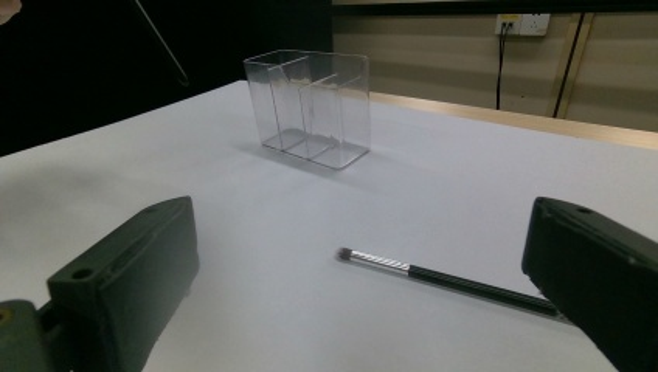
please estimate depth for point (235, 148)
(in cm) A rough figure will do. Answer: 41 cm
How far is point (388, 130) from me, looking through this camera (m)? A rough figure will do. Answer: 0.41 m
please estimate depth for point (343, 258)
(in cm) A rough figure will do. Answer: 24 cm
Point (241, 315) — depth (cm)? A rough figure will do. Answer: 20 cm
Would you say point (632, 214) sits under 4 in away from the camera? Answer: No
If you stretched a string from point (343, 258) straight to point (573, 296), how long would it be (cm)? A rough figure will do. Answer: 17 cm
